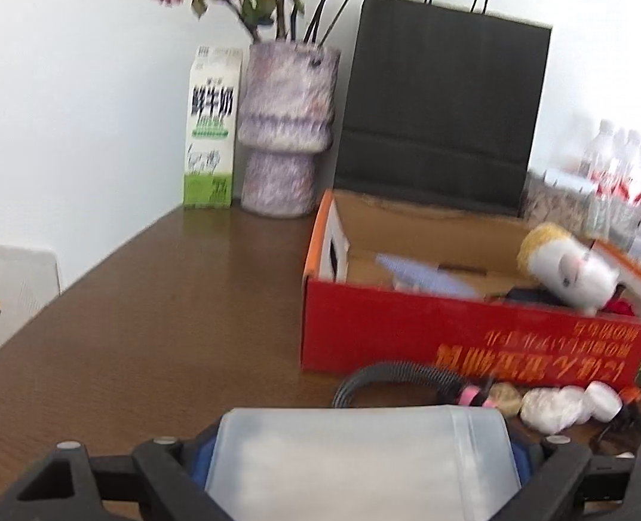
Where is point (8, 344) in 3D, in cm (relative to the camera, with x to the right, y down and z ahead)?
(-24.7, 5.7, 28.3)

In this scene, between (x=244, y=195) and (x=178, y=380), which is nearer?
(x=178, y=380)

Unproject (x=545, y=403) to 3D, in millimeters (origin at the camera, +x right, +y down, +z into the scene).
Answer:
(144, 90, 251)

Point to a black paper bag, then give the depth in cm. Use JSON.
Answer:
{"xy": [439, 105], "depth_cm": 54.6}

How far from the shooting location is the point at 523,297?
38.4 centimetres

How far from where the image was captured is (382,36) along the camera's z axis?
0.530m

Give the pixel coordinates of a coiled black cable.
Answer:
(399,371)

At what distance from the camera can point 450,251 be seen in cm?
49.0

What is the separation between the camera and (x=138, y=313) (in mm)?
348

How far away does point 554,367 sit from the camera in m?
0.279

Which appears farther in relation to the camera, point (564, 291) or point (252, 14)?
point (252, 14)

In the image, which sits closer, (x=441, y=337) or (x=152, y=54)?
(x=441, y=337)

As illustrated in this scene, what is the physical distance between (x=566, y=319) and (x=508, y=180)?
34.2 cm

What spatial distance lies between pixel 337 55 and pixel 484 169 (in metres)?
0.252

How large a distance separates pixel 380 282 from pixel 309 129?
250 mm

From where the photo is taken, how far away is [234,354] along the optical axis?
0.311 m

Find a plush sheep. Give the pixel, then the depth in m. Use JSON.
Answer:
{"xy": [568, 263], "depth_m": 0.331}

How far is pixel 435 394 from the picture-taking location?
282mm

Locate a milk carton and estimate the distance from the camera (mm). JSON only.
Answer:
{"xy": [211, 129], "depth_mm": 604}

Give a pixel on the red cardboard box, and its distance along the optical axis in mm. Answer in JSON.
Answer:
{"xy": [487, 341], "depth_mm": 275}

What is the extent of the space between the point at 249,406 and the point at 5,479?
0.157 metres

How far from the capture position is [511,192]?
1.845 ft
